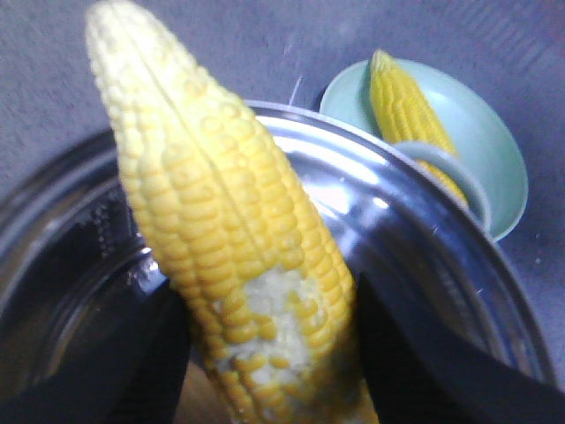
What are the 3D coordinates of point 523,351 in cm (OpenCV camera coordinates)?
(10.2, 6.4, 17.7)

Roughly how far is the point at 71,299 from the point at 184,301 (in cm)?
11.1

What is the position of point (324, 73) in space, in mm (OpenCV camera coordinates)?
(52, -120, 436)

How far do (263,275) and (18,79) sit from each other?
338 mm

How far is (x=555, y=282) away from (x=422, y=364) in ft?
1.160

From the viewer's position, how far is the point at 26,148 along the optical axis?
320 millimetres

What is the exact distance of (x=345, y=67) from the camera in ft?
1.468

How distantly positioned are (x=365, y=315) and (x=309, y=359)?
0.019m

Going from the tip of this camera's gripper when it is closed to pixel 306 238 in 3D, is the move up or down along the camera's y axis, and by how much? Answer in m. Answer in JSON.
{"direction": "up", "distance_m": 0.019}

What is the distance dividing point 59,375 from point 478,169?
400 millimetres

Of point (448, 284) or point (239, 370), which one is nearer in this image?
point (239, 370)

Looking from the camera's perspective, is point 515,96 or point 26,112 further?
point 515,96

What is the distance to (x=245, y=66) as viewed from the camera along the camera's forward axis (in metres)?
0.416

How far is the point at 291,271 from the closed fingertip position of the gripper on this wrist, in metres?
0.023

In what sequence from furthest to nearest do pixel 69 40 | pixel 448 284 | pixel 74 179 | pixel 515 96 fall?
1. pixel 515 96
2. pixel 69 40
3. pixel 448 284
4. pixel 74 179

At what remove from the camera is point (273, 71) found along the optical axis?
421mm

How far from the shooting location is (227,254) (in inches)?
3.82

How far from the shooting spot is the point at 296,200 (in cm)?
10.6

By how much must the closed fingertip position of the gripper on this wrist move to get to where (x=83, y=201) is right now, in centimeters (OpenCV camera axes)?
(-7.4, -2.7, 5.1)

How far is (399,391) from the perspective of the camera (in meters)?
0.065

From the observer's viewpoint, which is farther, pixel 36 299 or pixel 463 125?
pixel 463 125

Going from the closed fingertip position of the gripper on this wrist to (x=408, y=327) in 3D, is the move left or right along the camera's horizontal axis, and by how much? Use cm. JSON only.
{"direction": "right", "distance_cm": 2.6}

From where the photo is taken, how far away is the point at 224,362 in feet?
0.247

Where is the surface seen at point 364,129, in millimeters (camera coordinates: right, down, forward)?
(83, -58, 393)

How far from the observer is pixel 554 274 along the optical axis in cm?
36.3

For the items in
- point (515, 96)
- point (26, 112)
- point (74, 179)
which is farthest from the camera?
point (515, 96)
